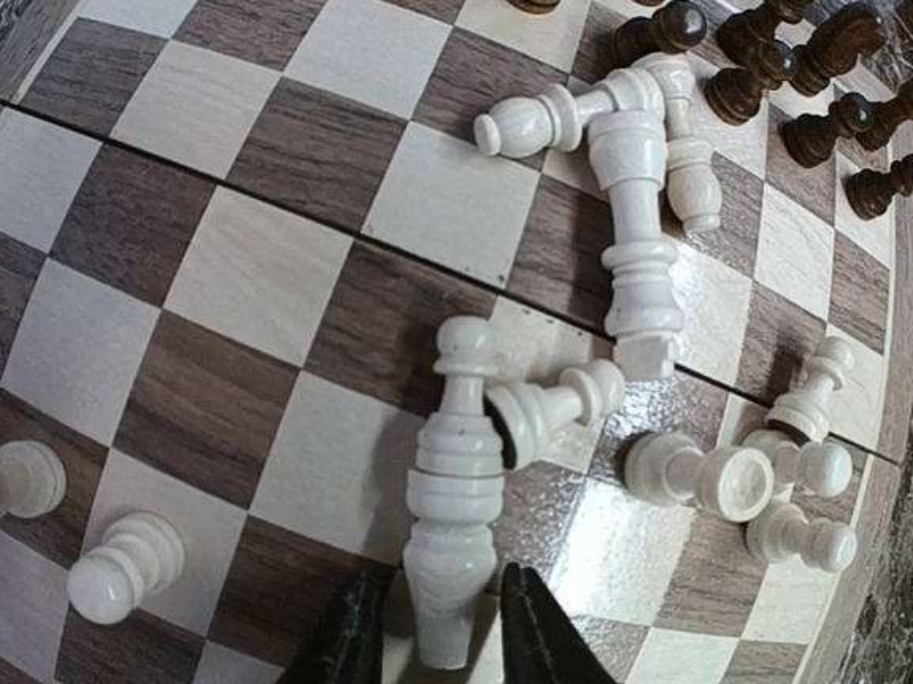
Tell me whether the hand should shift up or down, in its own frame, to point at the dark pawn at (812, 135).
up
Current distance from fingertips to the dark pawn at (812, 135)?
approx. 5.9 inches
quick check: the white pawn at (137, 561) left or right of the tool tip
left
